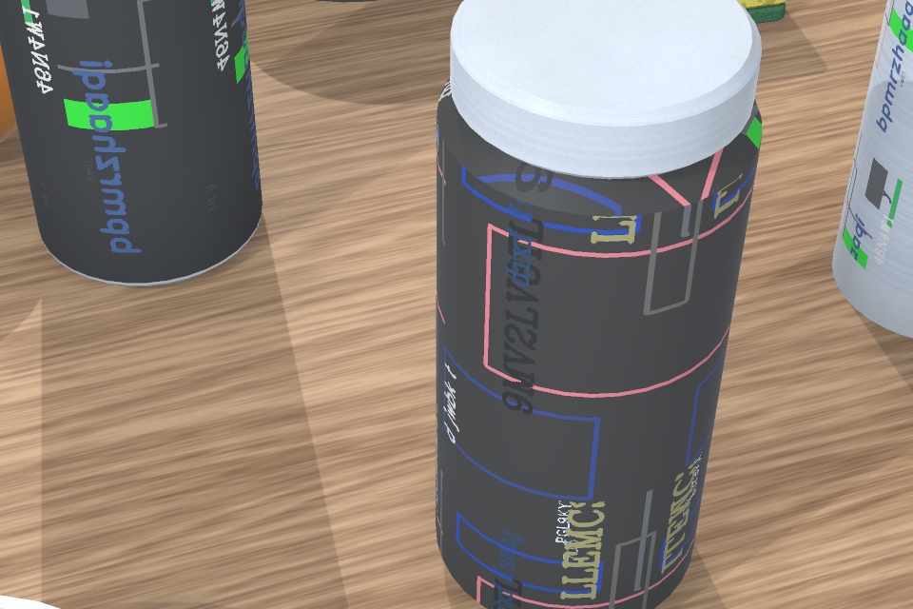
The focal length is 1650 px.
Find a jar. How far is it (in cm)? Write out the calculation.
Position in the image: (586, 288)
Opposite edges: (437, 303), (734, 304)
Apparent size = √((734 − 437)² + (304 − 303)²) = 297 px
Physical size ≈ 6.0 cm
Distance = focal length × physical size ÷ apparent size = 1650 × 6.0 ÷ 297 = 33.3 cm
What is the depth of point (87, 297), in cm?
47.0
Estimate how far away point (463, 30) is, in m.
0.30
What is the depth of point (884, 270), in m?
0.45
